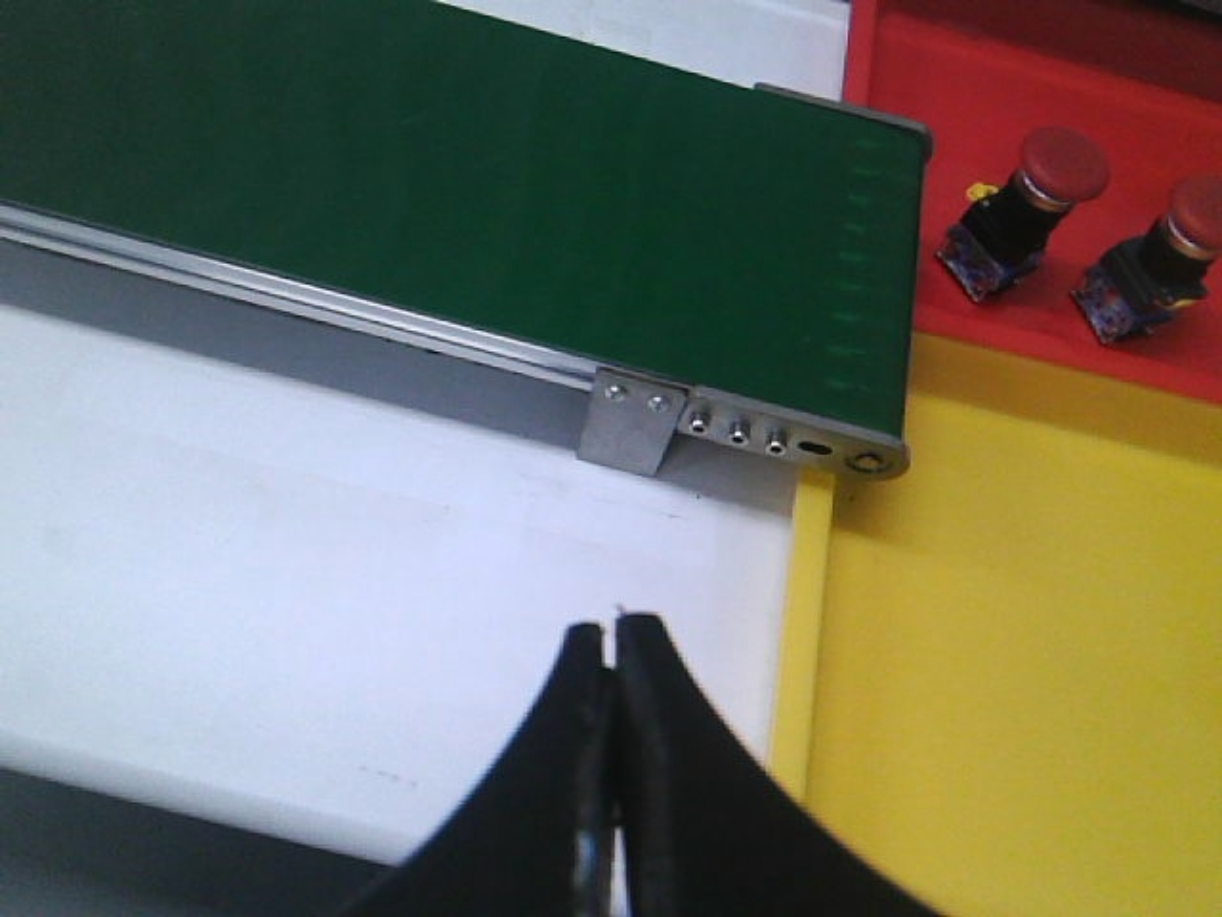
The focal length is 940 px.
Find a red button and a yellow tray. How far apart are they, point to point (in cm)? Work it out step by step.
Red button: pixel (1062, 161), depth ≈ 38.7 cm
Yellow tray: pixel (1003, 725), depth ≈ 35.3 cm
Offset in the image plane ≈ 22.3 cm
Depth offset = 38.7 - 35.3 = 3.4 cm
Straight-line distance = √(offset in the image plane² + depth offset²) = √(22.3² + 3.4²) = 22.6 cm
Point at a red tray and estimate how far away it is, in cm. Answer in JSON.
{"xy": [1127, 71], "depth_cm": 53.5}
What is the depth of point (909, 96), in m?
0.510
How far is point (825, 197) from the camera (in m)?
0.373
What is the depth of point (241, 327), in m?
0.390
